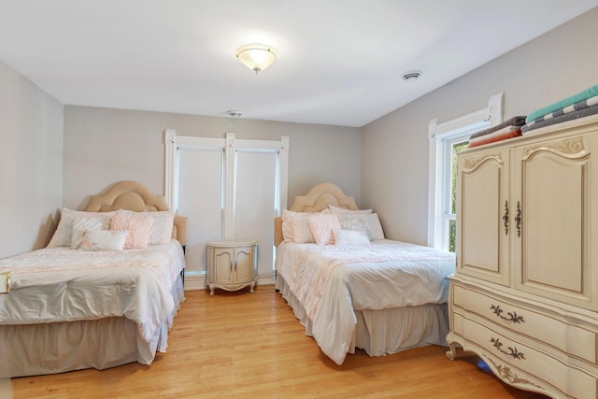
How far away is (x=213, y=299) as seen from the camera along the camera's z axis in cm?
362

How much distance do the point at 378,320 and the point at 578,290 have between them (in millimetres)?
1238

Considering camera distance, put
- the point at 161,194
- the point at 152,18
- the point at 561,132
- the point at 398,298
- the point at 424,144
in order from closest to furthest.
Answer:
the point at 561,132 < the point at 152,18 < the point at 398,298 < the point at 424,144 < the point at 161,194

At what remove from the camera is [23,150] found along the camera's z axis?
114 inches

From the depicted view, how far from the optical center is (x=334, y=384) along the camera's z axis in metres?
1.94

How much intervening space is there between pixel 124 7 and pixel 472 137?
248 centimetres

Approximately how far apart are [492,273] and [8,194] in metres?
3.94

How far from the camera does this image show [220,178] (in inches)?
165

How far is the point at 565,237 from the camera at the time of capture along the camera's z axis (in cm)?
150

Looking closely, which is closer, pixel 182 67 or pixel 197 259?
pixel 182 67

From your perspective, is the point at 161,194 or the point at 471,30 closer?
the point at 471,30

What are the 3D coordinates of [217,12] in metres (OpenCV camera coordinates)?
(-0.50, -1.15, 1.85)

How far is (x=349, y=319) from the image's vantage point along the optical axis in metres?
2.06

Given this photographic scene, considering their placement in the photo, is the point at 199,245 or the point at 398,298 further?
the point at 199,245

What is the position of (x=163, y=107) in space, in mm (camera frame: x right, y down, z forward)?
(-1692, -1147, 3770)

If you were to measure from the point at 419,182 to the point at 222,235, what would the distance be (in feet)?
8.65

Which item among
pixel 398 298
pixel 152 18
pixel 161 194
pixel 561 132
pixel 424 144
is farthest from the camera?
pixel 161 194

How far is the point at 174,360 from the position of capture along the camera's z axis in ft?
7.30

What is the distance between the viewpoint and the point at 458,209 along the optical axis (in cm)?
225

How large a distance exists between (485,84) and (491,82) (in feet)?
0.21

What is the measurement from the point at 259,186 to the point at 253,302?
160 centimetres

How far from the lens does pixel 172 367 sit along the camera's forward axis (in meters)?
2.13

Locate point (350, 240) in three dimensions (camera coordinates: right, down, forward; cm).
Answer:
(59, 46, 339)
